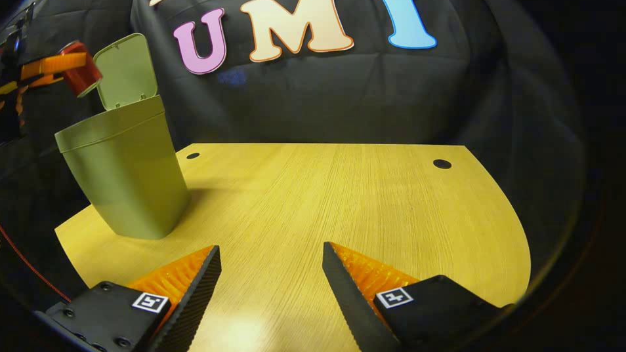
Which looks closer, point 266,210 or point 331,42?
point 266,210

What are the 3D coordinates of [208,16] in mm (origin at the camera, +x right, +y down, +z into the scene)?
(-343, -687, 524)

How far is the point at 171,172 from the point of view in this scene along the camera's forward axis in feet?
1.261

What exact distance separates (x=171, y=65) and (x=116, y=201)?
2.488 ft

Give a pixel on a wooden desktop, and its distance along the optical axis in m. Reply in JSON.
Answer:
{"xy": [349, 198], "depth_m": 0.448}

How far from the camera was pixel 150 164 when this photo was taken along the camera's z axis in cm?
31.2

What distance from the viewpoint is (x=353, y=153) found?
65.0cm

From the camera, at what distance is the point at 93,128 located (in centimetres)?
18.6

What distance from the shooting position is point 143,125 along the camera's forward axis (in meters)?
0.282

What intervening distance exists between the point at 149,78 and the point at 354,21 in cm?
59.4

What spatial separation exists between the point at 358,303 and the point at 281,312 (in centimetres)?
19.9

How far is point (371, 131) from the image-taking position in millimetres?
689

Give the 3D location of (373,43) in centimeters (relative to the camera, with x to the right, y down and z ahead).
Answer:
(21.0, -44.3, 52.3)

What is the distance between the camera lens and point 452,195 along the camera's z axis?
417mm

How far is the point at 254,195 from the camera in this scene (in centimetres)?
47.8

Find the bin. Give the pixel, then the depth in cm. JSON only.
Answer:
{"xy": [122, 172], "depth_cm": 24.8}

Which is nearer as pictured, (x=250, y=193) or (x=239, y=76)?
(x=250, y=193)

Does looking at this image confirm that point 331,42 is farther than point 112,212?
Yes

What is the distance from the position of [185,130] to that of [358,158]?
30.27 inches
